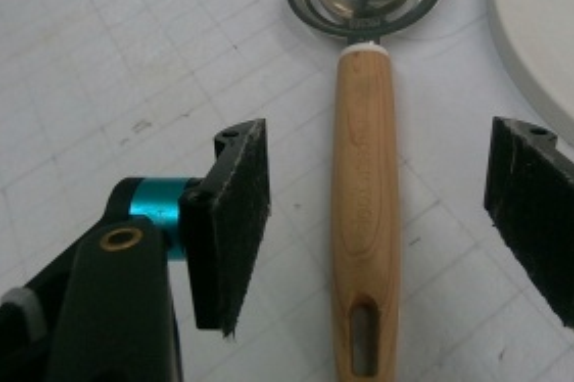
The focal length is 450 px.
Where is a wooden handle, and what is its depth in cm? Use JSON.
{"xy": [364, 195], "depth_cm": 14.2}
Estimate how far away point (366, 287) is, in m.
0.130
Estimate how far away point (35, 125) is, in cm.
20.5
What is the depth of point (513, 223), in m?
0.090
